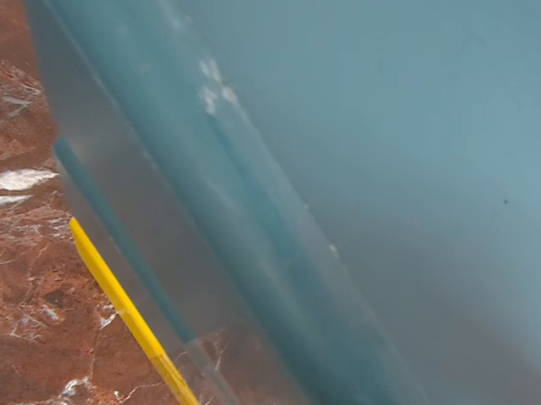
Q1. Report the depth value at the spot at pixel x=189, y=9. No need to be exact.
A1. 85 mm

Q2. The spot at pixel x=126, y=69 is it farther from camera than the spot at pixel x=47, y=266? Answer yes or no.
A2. no

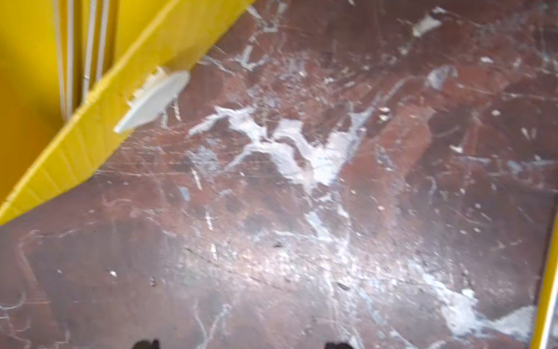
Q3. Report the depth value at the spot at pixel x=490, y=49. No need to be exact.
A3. 175 mm

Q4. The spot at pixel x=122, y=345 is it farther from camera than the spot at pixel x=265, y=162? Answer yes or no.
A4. yes

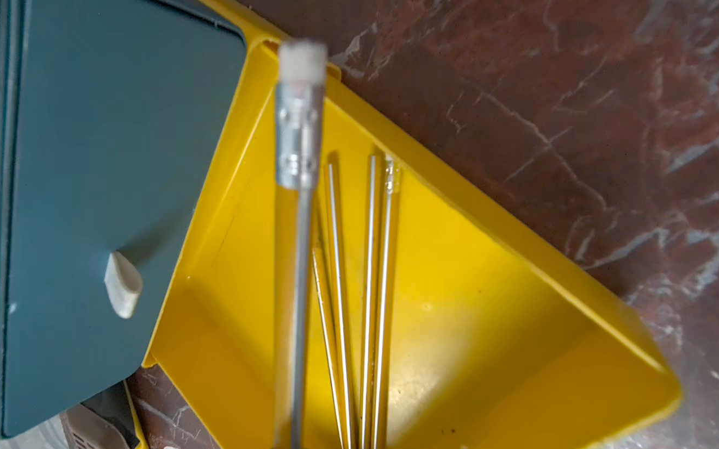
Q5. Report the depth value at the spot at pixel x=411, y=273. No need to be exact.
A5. 200 mm

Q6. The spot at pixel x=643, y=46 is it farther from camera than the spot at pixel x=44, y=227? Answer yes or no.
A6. yes

